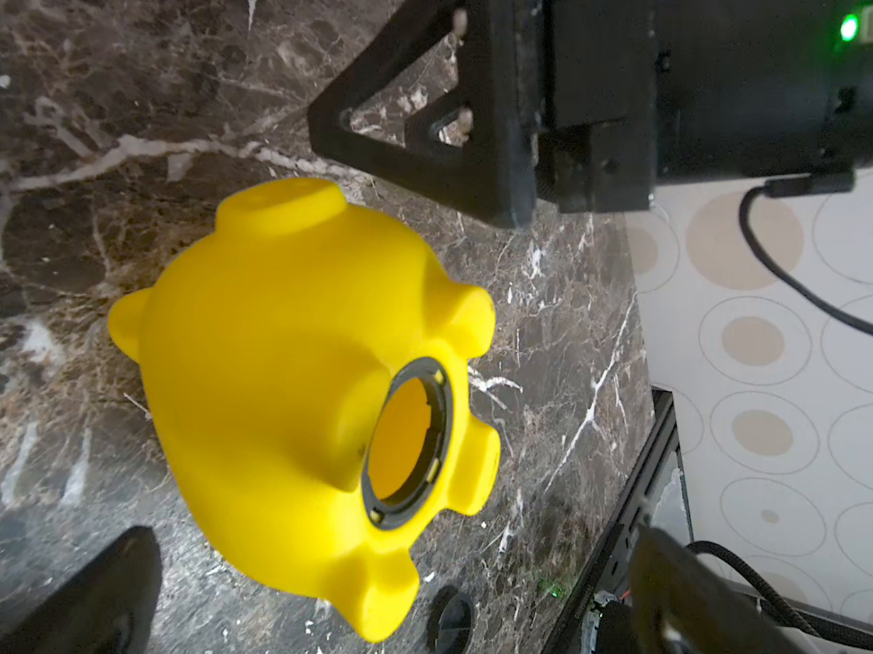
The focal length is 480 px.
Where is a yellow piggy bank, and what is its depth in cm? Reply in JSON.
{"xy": [277, 374], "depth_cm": 10.7}
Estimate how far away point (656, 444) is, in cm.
57.2
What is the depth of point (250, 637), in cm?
19.9
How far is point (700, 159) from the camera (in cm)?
12.6
